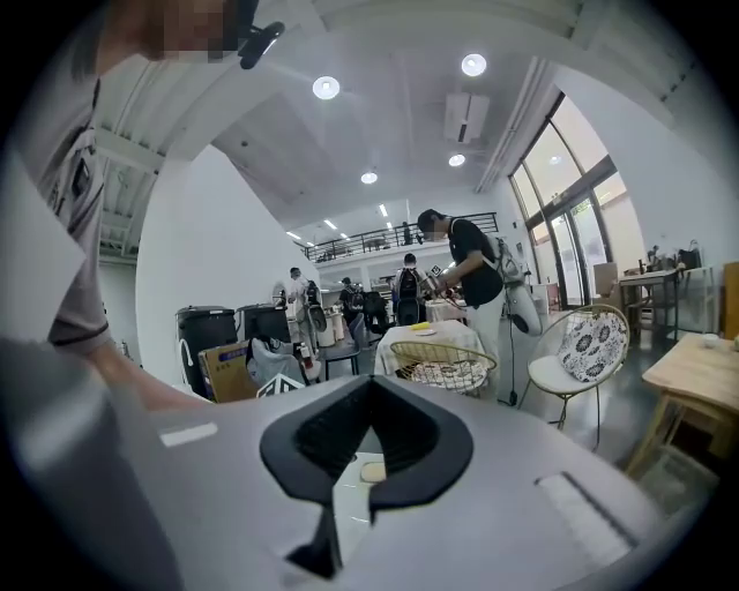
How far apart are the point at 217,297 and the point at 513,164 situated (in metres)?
7.69

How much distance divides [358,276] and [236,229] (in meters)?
4.61

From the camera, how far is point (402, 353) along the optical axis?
1.02m

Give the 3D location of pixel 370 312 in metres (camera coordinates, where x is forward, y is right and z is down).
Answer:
(3.509, -0.078, 0.442)

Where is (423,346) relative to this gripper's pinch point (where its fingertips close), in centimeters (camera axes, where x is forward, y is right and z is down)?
(90.5, 30.8, 29.1)

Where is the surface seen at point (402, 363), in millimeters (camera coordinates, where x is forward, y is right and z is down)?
(1040, 179, 458)

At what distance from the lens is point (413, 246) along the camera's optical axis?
19.709 feet

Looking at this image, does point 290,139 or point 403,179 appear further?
point 403,179

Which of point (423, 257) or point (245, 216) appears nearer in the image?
point (245, 216)

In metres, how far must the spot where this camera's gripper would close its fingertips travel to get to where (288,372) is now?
1.23

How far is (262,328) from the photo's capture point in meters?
1.97

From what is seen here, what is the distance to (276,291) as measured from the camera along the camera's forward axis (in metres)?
3.13

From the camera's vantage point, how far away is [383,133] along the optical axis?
4069 millimetres

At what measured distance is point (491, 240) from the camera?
1.05m

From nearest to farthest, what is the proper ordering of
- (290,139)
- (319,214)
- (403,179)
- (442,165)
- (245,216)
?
(245,216)
(290,139)
(442,165)
(403,179)
(319,214)

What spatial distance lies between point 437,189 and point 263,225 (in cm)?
637.8

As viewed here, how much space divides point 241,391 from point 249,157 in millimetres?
6785

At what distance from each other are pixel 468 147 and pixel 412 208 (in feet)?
9.90

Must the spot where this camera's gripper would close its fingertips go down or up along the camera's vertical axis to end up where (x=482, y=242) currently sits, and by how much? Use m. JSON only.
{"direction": "up", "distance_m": 0.367}

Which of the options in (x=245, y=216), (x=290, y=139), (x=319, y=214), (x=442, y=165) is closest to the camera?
(x=245, y=216)

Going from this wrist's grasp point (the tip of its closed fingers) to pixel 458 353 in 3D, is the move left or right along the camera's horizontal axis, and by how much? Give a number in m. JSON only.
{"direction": "right", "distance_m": 0.529}

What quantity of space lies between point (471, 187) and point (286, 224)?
827.4cm

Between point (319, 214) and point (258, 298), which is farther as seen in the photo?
point (319, 214)

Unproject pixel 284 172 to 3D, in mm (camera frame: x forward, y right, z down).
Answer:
(5206, -3256, -4309)

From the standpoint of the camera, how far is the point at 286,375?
1.05m

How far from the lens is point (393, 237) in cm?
665.3

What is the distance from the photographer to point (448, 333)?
109.5 cm
